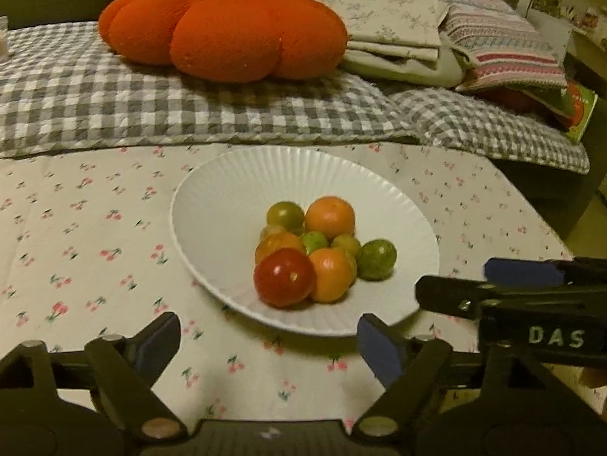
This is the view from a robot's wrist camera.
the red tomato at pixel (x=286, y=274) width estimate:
3.6 cm
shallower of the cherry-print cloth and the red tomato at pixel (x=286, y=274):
the red tomato
